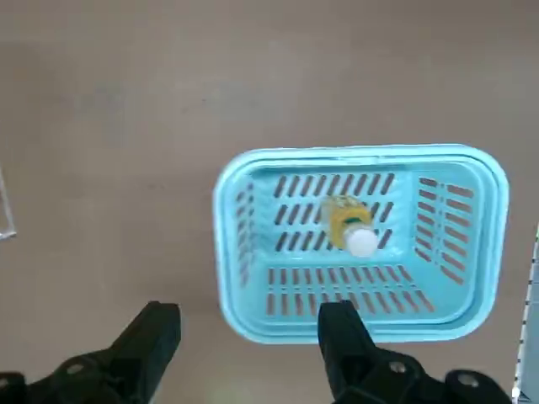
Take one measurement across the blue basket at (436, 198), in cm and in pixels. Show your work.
Real size ≈ 32.3 cm
Opposite edges: (217, 246), (502, 241)
Size in the image = sqrt((502 - 217)^2 + (246 - 241)^2) = 285 px
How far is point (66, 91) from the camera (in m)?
0.508
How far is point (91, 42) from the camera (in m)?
0.492
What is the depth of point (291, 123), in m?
0.515
